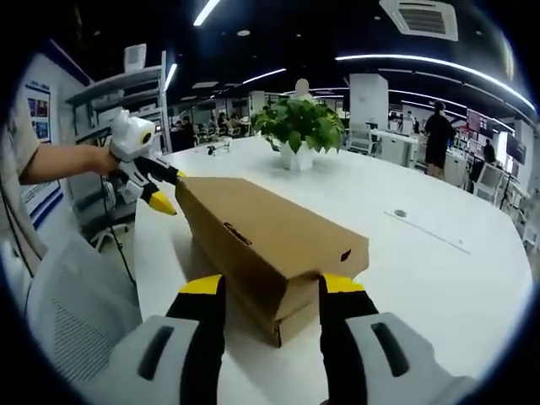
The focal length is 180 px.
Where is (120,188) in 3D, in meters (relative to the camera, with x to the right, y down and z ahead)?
(-1.989, -0.144, 1.728)

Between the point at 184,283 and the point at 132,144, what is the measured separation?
0.245 meters

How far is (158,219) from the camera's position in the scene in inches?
16.80

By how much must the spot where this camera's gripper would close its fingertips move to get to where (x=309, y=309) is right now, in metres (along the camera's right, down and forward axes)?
(0.042, 0.095, 0.079)

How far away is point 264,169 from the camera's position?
765 millimetres

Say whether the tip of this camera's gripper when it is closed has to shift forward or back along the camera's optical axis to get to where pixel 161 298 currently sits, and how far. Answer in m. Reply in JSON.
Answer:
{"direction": "forward", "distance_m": 0.086}

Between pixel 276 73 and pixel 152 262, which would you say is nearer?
pixel 152 262

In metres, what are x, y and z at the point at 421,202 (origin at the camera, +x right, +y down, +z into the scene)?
(0.499, 0.012, 0.432)

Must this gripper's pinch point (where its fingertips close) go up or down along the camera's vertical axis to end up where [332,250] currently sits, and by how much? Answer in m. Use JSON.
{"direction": "up", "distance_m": 0.018}

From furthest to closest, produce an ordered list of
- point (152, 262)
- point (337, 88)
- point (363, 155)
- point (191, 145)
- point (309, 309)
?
point (337, 88) → point (191, 145) → point (363, 155) → point (152, 262) → point (309, 309)

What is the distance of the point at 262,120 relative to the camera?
65.6 centimetres

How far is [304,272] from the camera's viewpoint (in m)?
0.103

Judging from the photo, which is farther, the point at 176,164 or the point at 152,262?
the point at 176,164

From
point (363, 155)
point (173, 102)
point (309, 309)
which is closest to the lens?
point (309, 309)

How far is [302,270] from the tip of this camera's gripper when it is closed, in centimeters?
2.7

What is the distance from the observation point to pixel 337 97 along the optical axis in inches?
202.93

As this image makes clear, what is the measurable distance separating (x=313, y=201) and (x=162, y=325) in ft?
1.534

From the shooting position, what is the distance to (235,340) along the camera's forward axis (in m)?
0.167

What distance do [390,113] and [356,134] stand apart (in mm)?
3165

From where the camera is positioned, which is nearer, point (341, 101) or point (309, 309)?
point (309, 309)

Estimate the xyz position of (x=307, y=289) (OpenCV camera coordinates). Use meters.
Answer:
(0.026, 0.063, 0.111)

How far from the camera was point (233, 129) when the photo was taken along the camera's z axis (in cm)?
544.3

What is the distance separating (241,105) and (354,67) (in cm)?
427.6

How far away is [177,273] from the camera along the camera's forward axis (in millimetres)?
265

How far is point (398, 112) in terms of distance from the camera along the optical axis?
4.270 m

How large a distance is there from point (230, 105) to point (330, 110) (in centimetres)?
649.8

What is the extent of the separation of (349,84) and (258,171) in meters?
5.823
